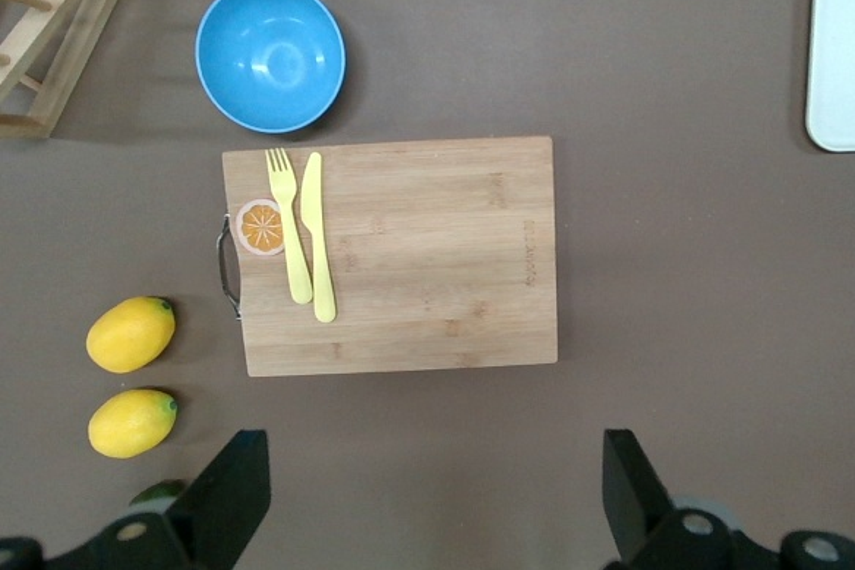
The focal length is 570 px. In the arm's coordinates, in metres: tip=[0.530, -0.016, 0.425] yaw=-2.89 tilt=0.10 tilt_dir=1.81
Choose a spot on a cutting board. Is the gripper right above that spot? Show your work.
Cutting board: pixel (441, 235)
Where the gripper would land: (463, 211)
Error right in the picture ~ -0.022 m
Error up in the picture ~ -0.023 m
Picture right, in the arm's axes = (cos(yaw), sin(yaw)) = (cos(-2.89), sin(-2.89)) = (-0.969, -0.249)
Picture up, in the arm's axes = (-sin(yaw), cos(yaw)) = (0.249, -0.969)
Move = error right * picture right + error up * picture up = -0.022 * (-0.969, -0.249) + (-0.023) * (0.249, -0.969) = (0.016, 0.028) m
New position = tip + move = (0.530, -0.016) + (0.016, 0.028) = (0.546, 0.012) m
Length of the move = sqrt(0.016**2 + 0.028**2) = 0.032 m
Lined up (within 0.02 m)? 0.032 >= 0.02, so no
